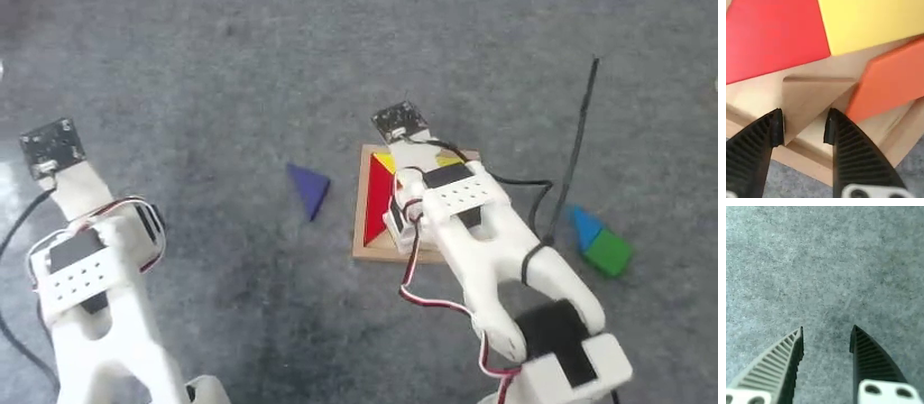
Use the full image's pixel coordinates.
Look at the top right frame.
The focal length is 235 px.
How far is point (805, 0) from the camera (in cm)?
10.1
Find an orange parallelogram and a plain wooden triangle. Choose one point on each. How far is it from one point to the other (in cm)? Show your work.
Orange parallelogram: pixel (910, 72), depth ≈ 11.0 cm
Plain wooden triangle: pixel (807, 96), depth ≈ 11.3 cm
Difference in the image plane ≈ 4.9 cm
Depth difference = 11.3 - 11.0 = 0.3 cm
Distance = √(difference in the image plane² + depth difference²) = √(4.9² + 0.3²) = 4.9 cm
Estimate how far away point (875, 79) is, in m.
0.111
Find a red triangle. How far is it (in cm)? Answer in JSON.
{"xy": [768, 22], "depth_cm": 10.4}
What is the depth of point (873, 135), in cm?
12.8
